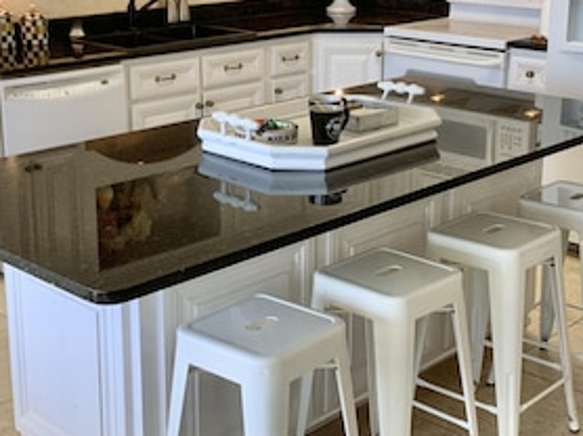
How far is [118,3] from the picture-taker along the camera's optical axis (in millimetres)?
5149

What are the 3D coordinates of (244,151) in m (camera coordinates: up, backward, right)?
(0.18, -2.80, -0.13)

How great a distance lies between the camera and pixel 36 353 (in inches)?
110

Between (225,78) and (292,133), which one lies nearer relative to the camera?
(292,133)

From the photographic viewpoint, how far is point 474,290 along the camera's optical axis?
338 cm

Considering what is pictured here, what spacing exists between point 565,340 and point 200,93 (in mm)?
2457

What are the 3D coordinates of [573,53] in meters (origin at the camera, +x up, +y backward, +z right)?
(0.72, -4.38, 1.24)

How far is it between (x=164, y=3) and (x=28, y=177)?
283 centimetres

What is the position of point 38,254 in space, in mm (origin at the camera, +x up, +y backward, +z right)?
(-76, -2122, -530)

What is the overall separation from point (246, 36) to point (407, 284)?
9.09 ft

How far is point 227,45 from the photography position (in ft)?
16.2

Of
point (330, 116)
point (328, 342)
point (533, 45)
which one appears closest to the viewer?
point (328, 342)

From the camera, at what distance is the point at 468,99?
3611 millimetres

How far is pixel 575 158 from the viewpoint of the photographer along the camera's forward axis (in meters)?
4.49

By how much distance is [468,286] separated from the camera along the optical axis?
3.38m

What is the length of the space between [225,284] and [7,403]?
120 cm

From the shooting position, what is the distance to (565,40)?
4.39 meters

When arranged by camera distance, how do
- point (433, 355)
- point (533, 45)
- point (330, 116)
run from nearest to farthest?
point (330, 116) → point (433, 355) → point (533, 45)

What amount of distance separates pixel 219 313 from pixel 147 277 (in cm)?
44

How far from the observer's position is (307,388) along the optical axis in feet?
8.78

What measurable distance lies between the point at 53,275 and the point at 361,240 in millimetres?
1124

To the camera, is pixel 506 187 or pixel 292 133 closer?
pixel 292 133

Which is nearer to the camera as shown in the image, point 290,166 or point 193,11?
point 290,166
